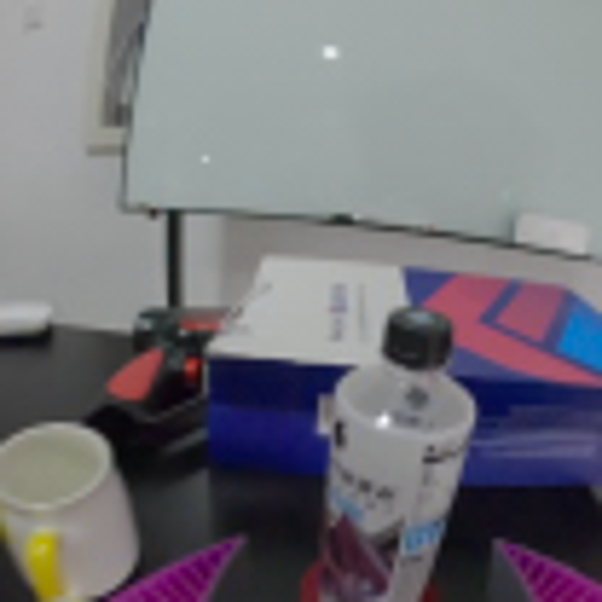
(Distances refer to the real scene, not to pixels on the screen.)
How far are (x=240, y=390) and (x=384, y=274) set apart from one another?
0.295 meters

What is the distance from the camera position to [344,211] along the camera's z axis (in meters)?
0.852

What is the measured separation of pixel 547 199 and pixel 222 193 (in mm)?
564

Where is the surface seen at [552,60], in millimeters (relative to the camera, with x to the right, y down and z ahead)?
(421, -439, 739)

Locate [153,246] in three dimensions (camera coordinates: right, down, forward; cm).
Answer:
(-42.6, -16.3, 141.1)

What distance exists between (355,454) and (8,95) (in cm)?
164.9

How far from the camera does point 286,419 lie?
39.6 centimetres

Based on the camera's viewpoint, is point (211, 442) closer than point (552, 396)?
No

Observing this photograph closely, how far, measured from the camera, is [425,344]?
0.207 metres

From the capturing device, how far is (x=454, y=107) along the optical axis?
78.6cm

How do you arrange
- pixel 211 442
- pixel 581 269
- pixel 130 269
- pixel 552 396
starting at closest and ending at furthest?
1. pixel 552 396
2. pixel 211 442
3. pixel 581 269
4. pixel 130 269

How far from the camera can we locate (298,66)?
0.809 m

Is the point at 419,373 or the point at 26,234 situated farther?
the point at 26,234

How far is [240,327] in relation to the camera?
1.518ft

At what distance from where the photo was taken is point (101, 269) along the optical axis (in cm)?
146.4

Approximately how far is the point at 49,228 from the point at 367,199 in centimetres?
109.4

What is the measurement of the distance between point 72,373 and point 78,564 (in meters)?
0.328

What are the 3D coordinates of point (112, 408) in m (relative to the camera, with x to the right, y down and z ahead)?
(-0.162, 0.086, 0.404)

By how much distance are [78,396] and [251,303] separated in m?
0.211

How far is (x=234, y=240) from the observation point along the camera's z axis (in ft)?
4.377

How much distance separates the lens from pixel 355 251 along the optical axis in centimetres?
129.3

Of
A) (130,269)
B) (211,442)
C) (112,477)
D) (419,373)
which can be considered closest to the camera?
(419,373)

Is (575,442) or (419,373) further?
(575,442)
